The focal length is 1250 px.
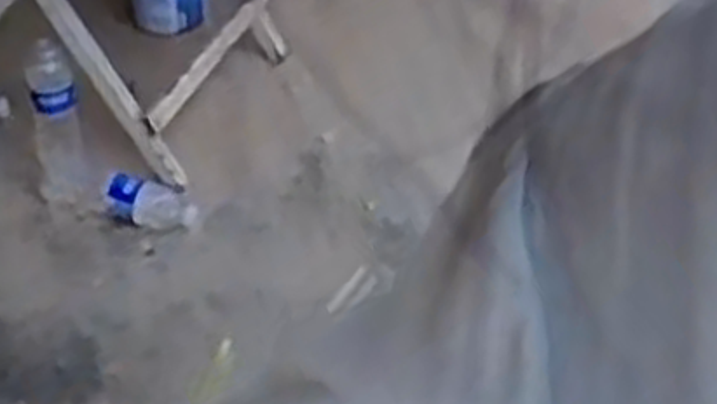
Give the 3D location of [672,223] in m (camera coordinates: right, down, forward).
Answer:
(0.069, 0.005, 0.272)

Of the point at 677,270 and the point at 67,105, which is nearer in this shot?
the point at 677,270

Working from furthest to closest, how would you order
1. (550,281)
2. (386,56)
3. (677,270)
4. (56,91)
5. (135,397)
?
(386,56) → (56,91) → (135,397) → (550,281) → (677,270)

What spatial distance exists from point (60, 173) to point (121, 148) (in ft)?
0.30

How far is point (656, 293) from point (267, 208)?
150.3 centimetres

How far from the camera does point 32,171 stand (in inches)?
70.08

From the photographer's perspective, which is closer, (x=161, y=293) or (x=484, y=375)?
(x=484, y=375)

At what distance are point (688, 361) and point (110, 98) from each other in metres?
1.53

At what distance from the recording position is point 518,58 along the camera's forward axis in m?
2.23

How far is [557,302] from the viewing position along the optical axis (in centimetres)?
30.2

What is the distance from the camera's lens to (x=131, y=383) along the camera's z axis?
5.123 ft

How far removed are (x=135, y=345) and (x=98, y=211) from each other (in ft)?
0.76

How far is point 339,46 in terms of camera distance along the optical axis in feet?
6.81

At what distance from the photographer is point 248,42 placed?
201.3cm

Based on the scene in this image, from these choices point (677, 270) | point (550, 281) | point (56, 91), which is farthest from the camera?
point (56, 91)

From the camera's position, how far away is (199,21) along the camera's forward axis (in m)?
2.01

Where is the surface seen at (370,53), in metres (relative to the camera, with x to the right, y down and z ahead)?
(0.020, -0.250, 2.099)

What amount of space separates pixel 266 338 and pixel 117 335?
18.9 cm

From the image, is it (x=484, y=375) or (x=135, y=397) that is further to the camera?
(x=135, y=397)

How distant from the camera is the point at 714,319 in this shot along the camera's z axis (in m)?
0.27

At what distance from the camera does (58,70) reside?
1718mm

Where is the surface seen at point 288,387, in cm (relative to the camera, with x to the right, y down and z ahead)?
(-2.4, 6.4, 43.6)

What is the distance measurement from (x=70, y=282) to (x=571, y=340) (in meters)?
1.42
